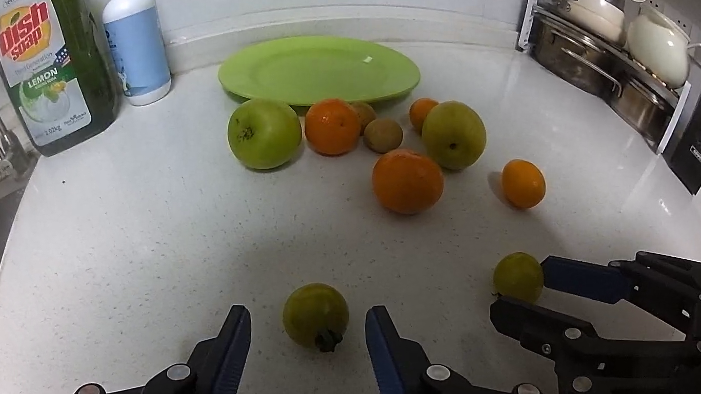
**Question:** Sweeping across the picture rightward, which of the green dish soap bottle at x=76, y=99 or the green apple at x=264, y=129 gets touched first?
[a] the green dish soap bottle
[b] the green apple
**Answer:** a

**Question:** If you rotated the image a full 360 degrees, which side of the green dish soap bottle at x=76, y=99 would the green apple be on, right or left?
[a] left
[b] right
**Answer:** b

